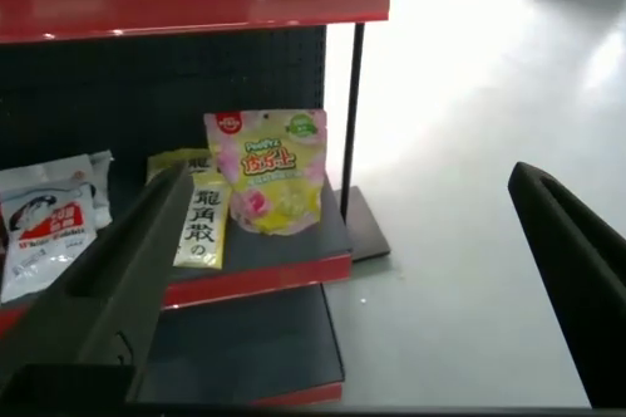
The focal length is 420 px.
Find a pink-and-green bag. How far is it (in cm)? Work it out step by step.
Position in the image: (266, 165)
Opposite edges: (220, 172), (324, 172)
Apparent size = 324 - 220 = 104 px
Physical size ≈ 15.6 cm
Depth = focal length × physical size / apparent size = 420 × 15.6 / 104 = 63.0 cm
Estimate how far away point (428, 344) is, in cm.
110.5
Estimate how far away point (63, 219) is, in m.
0.64
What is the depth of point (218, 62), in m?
0.72
